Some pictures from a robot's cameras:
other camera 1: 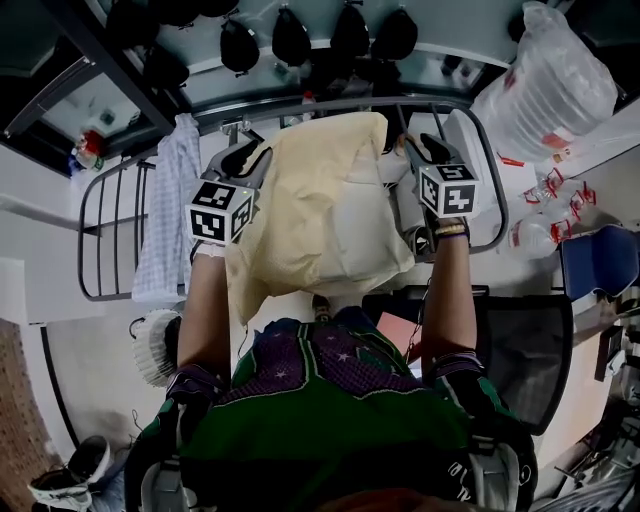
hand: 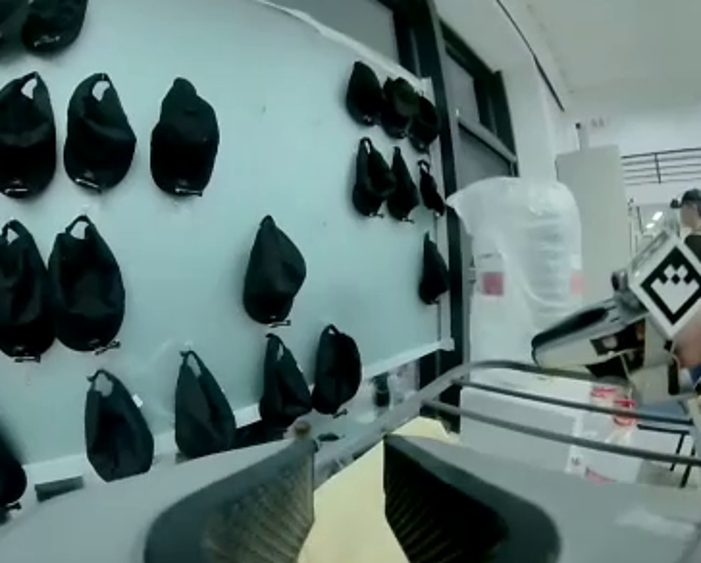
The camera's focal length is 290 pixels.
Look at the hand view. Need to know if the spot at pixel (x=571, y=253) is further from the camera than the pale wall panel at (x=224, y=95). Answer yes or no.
No
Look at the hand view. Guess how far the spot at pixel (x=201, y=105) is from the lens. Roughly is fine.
54 cm
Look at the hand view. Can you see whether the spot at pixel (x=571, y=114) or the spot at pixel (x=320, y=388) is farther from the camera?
The spot at pixel (x=571, y=114)
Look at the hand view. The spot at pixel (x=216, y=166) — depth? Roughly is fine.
66 cm
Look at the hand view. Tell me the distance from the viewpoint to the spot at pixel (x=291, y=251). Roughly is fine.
68 cm
